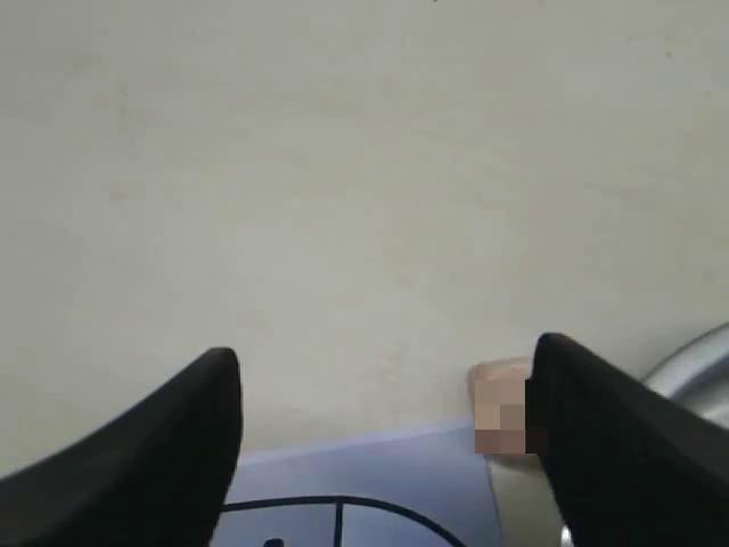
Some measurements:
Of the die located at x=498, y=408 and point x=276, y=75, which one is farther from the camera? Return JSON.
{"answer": "point x=276, y=75"}
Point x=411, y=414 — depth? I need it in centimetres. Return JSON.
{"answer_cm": 20.4}
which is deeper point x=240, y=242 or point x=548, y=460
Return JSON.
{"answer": "point x=240, y=242"}
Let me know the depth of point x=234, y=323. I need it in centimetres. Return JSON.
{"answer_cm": 22.9}
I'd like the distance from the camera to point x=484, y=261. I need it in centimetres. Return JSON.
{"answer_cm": 22.5}
